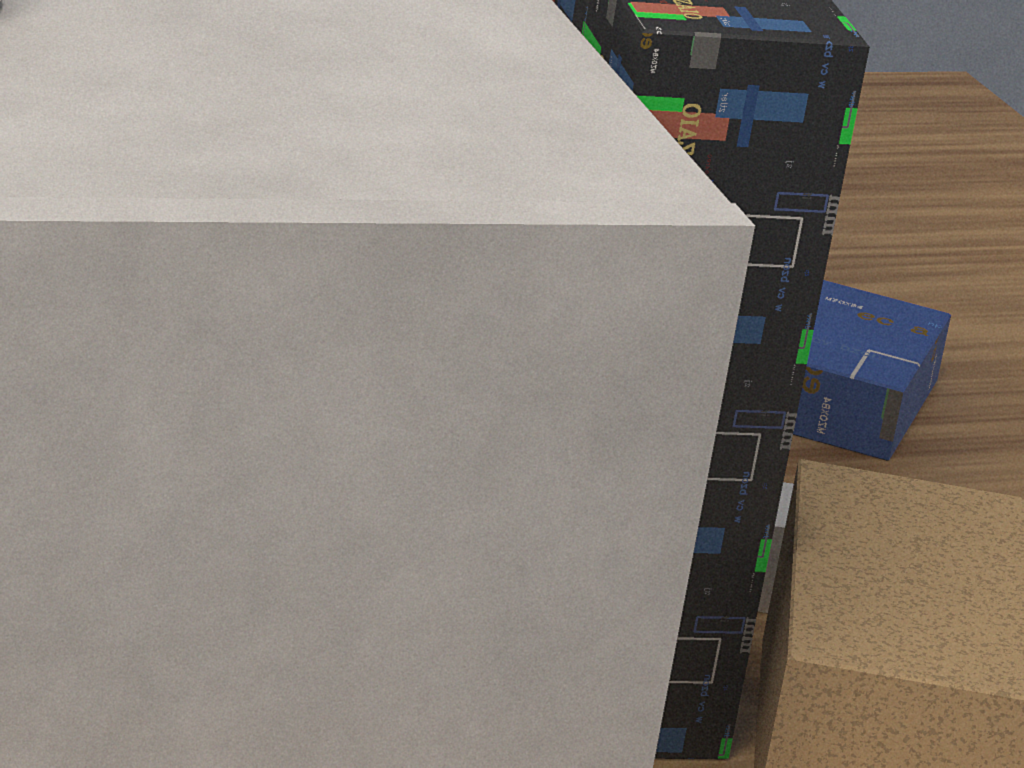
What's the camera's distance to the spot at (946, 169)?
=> From where the picture was taken, the spot at (946, 169) is about 147 cm away.
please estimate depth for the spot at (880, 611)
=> The z-distance from the camera to the spot at (880, 611) is 99 cm.
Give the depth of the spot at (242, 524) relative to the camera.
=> Seen from the camera, the spot at (242, 524) lies at a depth of 83 cm.
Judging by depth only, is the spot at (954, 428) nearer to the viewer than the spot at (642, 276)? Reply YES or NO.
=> NO
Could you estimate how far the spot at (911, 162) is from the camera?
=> Relative to the camera, the spot at (911, 162) sits at a depth of 147 cm.
